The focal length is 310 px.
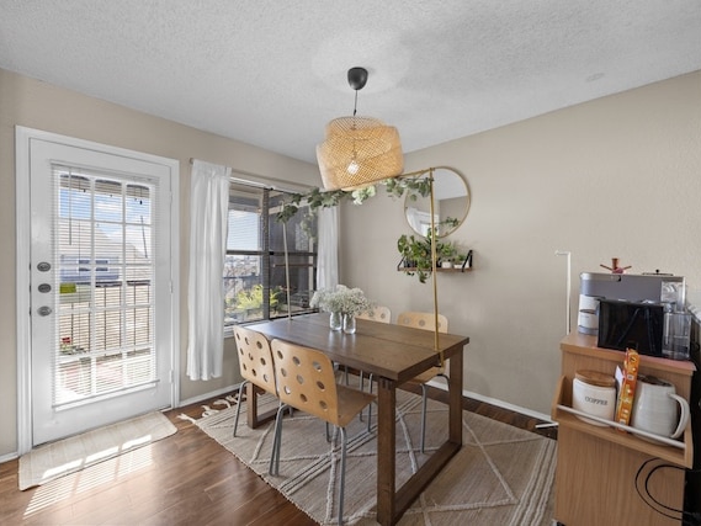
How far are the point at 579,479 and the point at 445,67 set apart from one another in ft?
7.36

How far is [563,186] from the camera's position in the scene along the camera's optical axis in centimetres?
241

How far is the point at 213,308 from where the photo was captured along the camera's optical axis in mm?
2815

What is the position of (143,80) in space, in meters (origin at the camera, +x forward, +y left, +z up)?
(2.06, 1.35, 1.19)

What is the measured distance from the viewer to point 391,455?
154 cm

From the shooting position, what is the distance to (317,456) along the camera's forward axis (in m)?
2.01

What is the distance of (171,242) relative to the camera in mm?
2654

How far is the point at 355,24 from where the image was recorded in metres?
1.54

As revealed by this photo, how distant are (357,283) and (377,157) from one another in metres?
2.35

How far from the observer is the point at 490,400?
9.12ft

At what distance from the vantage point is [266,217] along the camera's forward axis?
346cm

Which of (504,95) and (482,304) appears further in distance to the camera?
(482,304)

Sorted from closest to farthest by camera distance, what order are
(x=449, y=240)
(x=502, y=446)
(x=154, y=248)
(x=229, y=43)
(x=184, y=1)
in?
(x=184, y=1)
(x=229, y=43)
(x=502, y=446)
(x=154, y=248)
(x=449, y=240)

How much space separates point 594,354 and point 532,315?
4.15ft

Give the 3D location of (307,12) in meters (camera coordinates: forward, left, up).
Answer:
(1.49, 0.20, 1.18)

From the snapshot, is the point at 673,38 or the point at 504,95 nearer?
the point at 673,38

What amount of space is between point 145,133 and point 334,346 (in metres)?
2.25

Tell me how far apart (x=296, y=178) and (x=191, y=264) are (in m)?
1.51

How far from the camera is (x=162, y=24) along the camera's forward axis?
1.57m

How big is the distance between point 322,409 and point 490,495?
1.02m

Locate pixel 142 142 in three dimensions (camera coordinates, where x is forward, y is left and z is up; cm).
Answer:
(250, 164, 96)

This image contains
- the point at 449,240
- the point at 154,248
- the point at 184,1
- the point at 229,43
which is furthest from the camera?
the point at 449,240

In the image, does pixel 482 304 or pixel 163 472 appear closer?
pixel 163 472
